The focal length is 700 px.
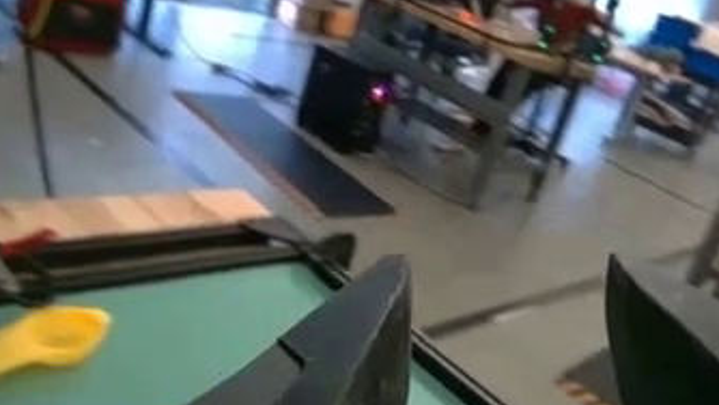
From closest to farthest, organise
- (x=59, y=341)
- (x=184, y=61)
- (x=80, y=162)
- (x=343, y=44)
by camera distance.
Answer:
(x=59, y=341) < (x=80, y=162) < (x=343, y=44) < (x=184, y=61)

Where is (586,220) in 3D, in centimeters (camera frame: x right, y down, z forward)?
(127.1, 10.2, 378.6)

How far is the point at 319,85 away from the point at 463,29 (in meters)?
0.957

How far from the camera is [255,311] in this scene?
682mm

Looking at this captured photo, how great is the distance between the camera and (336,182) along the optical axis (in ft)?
10.976

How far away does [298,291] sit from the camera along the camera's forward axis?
73.1 cm

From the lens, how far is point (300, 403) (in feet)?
0.212

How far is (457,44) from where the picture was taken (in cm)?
362.3

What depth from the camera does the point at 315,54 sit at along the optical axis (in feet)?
12.700

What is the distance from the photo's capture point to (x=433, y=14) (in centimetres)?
338.0

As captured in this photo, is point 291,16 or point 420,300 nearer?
point 420,300

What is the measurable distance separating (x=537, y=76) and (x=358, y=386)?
357.3 cm

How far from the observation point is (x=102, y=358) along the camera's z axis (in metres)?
0.572

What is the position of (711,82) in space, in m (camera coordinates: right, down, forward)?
(2.763, -0.939, 5.135)

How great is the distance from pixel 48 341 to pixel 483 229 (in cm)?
285.9

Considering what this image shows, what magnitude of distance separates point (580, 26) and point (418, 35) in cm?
87.3

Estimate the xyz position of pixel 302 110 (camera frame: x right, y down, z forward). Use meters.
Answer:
(-0.304, -0.516, 3.988)

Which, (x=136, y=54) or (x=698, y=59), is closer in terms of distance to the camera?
(x=136, y=54)

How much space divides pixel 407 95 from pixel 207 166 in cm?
122.9

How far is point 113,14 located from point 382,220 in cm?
220.6

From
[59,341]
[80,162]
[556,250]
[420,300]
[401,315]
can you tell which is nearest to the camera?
[401,315]

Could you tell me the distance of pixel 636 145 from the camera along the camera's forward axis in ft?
17.905
